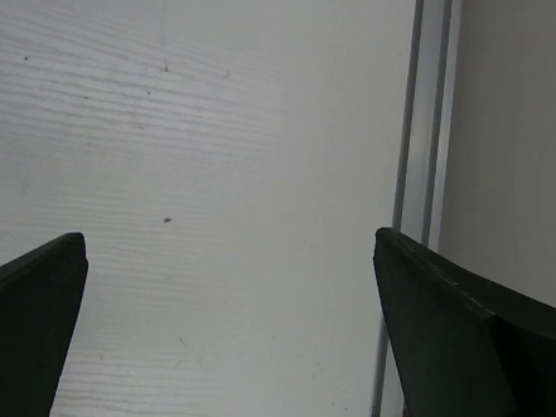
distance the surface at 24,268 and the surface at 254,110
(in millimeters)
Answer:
roughly 217 millimeters
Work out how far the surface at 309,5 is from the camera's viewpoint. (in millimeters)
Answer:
That's 323 millimeters.
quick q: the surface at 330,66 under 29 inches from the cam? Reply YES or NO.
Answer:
YES
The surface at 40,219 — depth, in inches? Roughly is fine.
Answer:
Estimated at 10 inches.
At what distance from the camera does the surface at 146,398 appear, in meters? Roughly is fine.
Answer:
Maybe 0.29 meters.
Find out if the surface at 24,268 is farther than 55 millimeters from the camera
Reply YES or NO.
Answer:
YES
